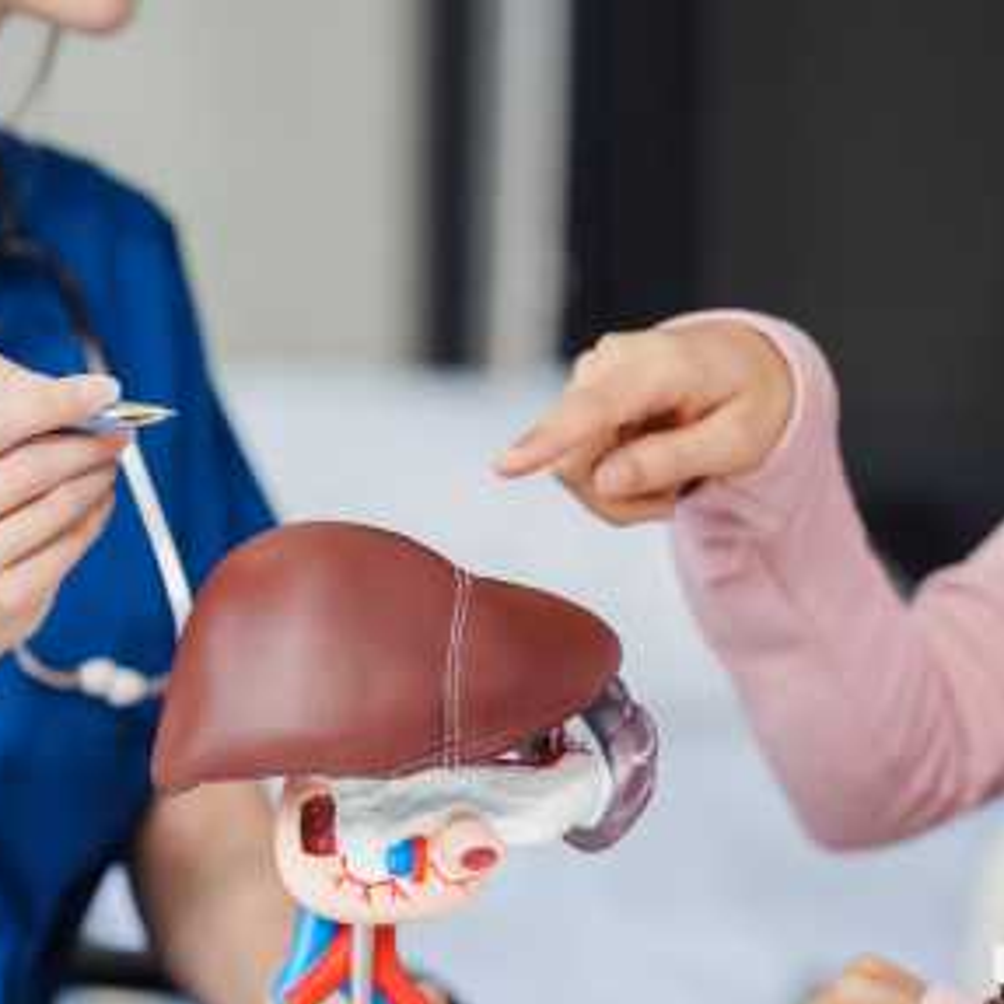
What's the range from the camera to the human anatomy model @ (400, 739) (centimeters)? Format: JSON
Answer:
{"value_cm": 131.1}
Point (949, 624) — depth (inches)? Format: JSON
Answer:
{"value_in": 68.5}
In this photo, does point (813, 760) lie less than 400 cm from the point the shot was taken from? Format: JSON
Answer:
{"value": true}
